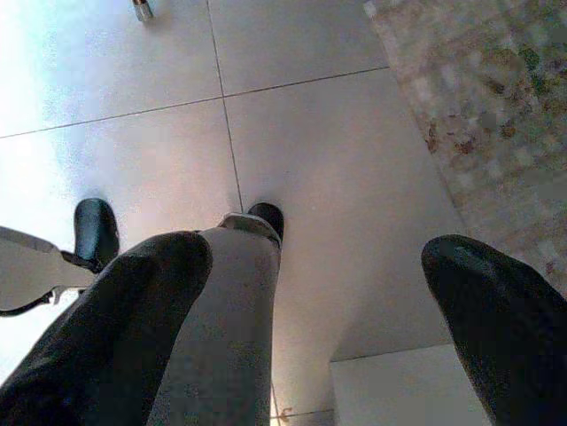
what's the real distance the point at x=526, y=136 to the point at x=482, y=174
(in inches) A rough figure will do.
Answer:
It comes to 4 in.
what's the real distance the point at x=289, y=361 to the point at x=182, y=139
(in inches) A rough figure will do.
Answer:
It comes to 17 in.
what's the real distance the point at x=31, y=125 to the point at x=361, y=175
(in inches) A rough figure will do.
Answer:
It comes to 23 in.
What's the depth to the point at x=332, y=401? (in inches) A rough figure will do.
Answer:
About 26 in.
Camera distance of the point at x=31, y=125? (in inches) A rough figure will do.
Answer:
Maybe 24 in.
